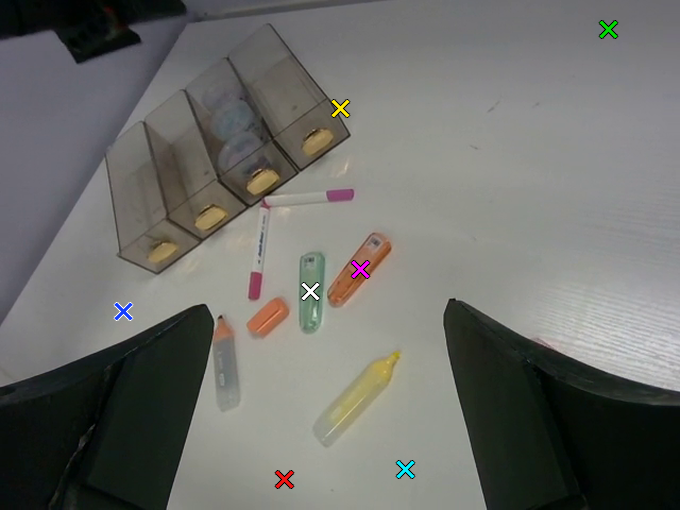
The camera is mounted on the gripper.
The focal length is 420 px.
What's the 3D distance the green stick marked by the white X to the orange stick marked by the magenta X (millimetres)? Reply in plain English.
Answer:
They're about 58mm apart.
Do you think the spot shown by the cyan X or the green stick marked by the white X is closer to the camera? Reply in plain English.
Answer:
Going with the spot shown by the cyan X.
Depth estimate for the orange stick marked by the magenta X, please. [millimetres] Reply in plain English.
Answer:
About 420mm from the camera.
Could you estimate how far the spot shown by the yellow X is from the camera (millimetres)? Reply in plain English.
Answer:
Around 545mm.
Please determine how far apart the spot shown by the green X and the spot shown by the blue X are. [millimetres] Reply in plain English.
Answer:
Somewhere around 657mm.
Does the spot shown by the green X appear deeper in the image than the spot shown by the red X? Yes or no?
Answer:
yes
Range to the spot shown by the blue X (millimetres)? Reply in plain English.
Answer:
552mm.
